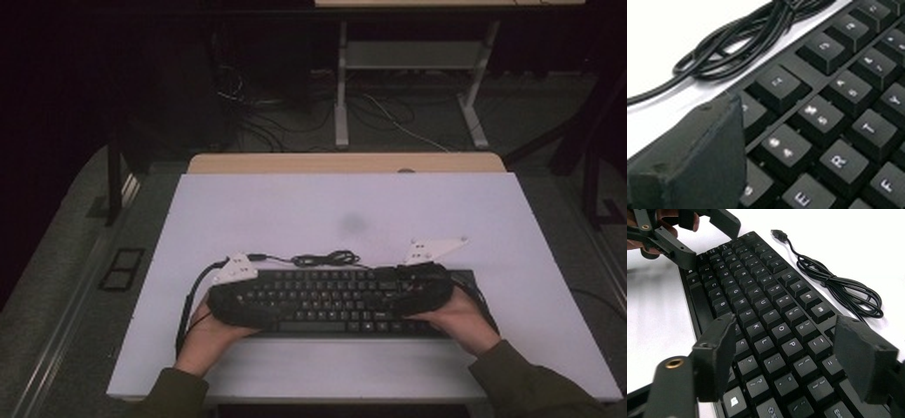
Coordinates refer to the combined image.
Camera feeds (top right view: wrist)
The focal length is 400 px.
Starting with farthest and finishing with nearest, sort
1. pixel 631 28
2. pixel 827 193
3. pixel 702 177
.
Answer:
pixel 631 28 → pixel 827 193 → pixel 702 177

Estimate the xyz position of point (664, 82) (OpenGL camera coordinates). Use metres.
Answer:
(-0.041, 0.009, -0.176)

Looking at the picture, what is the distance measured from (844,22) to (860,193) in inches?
3.25

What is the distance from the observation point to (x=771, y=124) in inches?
6.02

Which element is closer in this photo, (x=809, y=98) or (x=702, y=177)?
(x=702, y=177)

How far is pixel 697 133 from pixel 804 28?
14.1cm

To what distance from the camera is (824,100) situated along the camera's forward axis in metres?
0.153

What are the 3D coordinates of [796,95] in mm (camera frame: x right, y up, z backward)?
(13, 4, -158)

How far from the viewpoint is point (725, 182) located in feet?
0.300

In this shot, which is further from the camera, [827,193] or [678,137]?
[827,193]

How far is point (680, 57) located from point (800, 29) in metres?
0.061

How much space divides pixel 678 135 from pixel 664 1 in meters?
0.158

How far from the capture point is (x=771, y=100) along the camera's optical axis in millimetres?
156

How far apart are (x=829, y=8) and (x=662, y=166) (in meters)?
0.173

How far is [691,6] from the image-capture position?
0.222 meters

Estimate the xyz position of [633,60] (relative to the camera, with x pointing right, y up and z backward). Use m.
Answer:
(-0.059, 0.020, -0.197)

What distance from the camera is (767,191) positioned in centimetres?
13.2

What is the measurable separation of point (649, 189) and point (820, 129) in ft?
0.277

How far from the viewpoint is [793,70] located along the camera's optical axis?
0.550 feet

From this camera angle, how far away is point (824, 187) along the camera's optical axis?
13.2 cm

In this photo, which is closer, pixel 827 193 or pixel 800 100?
pixel 827 193

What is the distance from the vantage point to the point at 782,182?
13.8 centimetres

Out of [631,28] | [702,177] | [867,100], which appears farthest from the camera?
[631,28]
